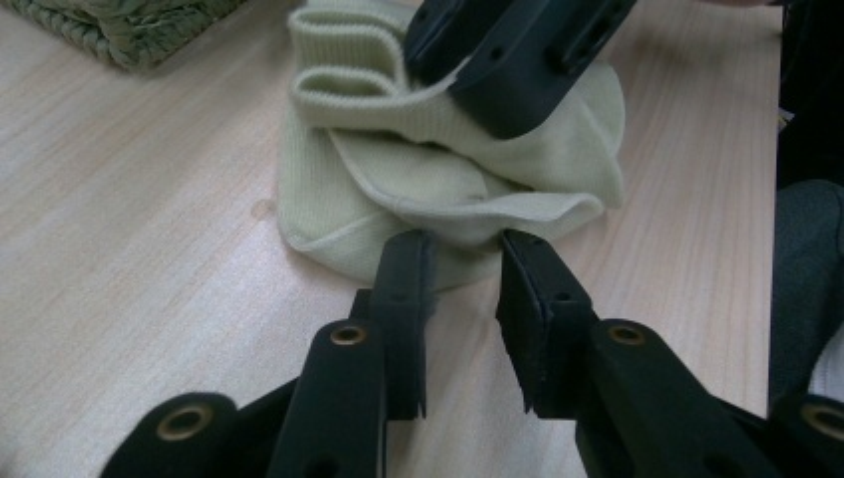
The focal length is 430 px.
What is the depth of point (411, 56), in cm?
8.6
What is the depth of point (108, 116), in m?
0.113
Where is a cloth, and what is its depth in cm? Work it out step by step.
Position in the image: (395, 168)
Edges: (285, 135), (613, 157)
Span in the image = sqrt((613 - 285)^2 + (157 - 135)^2) = 329 px
Real span ≈ 7.8 cm
Depth = focal length * real span / span in the image = 430 * 7.8 / 329 = 10.2 cm
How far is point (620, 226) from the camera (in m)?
0.141
